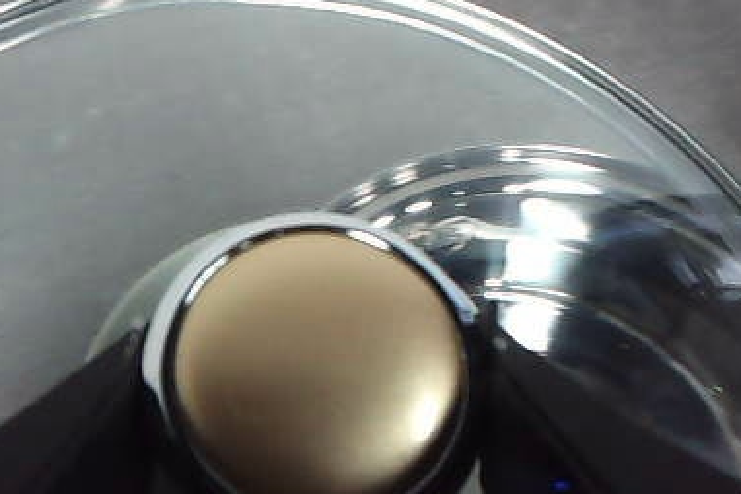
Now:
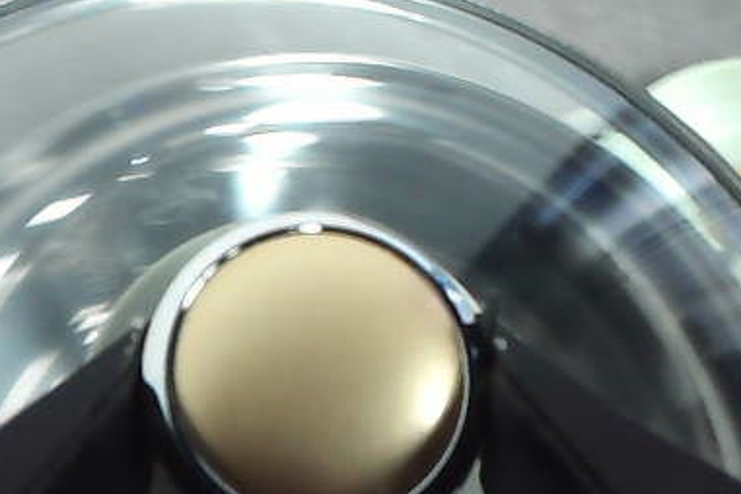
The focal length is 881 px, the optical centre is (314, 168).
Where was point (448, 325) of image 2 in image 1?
moved
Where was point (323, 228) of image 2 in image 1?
moved
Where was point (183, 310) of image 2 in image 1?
moved
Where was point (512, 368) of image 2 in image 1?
on the gripper
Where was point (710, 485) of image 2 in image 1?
on the gripper
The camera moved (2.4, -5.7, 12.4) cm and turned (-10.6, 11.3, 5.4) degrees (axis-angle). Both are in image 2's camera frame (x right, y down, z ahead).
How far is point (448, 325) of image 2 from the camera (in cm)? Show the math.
In image 1: it moved, so can't triangulate
Estimated depth ~ 11.0 cm
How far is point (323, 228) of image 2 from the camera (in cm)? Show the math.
In image 1: it moved, so can't triangulate
Estimated depth ~ 11.5 cm
